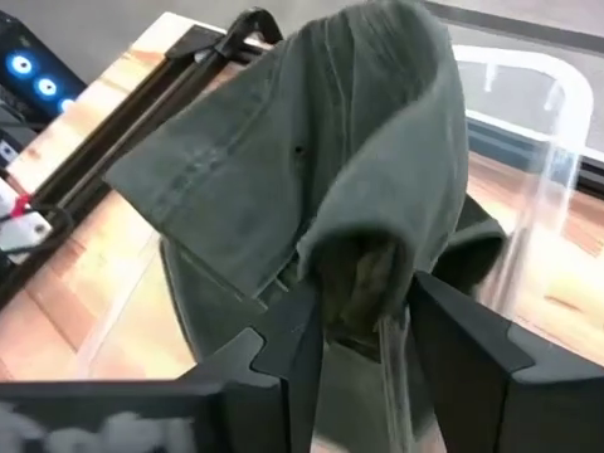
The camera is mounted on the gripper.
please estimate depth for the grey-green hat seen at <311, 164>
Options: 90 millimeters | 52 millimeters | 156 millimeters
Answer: 156 millimeters
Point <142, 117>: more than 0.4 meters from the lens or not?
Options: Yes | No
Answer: Yes
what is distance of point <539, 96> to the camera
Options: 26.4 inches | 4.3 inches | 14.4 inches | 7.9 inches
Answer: 7.9 inches
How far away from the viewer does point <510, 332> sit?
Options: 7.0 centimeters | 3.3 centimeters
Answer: 7.0 centimeters
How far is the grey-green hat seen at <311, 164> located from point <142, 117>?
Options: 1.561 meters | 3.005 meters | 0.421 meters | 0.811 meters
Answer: 0.421 meters
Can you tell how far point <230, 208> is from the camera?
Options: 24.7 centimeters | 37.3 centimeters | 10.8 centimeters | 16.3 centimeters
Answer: 16.3 centimeters
